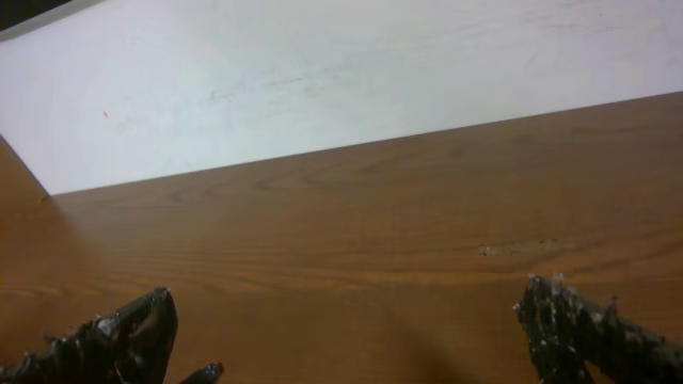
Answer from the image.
Prompt: So how far away from us is the wooden side board @ (x=345, y=257) in this picture, in inches? A rough figure will do.
Response: It's 15 in away.

